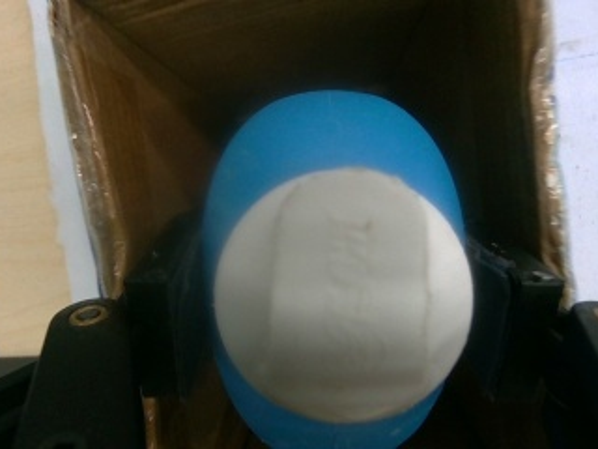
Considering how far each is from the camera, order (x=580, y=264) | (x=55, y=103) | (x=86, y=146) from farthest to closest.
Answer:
(x=55, y=103) > (x=580, y=264) > (x=86, y=146)

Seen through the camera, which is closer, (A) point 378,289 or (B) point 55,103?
(A) point 378,289

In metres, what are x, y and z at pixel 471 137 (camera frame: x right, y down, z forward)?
(0.048, -0.024, 0.115)

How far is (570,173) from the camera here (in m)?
0.235

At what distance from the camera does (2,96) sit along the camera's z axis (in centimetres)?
28.0

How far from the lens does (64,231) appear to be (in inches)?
11.00

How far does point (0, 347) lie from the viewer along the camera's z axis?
29.3 centimetres

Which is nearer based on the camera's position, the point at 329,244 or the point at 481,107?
the point at 329,244

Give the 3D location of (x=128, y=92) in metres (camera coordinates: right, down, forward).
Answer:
(-0.047, -0.036, 0.108)

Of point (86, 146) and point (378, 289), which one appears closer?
point (378, 289)

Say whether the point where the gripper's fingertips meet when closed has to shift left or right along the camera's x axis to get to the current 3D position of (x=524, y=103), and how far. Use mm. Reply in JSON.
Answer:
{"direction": "right", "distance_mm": 42}

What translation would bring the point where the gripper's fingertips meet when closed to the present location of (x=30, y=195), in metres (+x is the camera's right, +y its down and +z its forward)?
(-0.197, -0.028, 0.168)

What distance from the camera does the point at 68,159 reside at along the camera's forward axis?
27.3 centimetres

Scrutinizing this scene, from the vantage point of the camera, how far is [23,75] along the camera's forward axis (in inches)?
10.92

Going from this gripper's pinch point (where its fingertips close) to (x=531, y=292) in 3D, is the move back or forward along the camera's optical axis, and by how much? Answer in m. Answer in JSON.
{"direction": "back", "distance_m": 0.040}

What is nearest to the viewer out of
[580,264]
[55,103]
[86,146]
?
[86,146]

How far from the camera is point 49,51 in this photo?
0.271m

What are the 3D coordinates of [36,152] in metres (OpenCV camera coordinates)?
(-0.186, -0.051, 0.279)

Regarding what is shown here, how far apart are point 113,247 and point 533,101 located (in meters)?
0.090

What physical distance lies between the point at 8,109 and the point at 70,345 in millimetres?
294

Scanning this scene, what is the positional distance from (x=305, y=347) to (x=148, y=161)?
7.9 cm

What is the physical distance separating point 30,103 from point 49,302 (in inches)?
5.57

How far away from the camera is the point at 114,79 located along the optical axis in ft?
0.336

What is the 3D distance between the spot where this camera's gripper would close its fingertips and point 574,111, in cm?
20.4

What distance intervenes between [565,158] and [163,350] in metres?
0.246

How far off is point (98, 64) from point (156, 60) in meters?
0.016

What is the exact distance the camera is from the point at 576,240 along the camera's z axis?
0.236 m
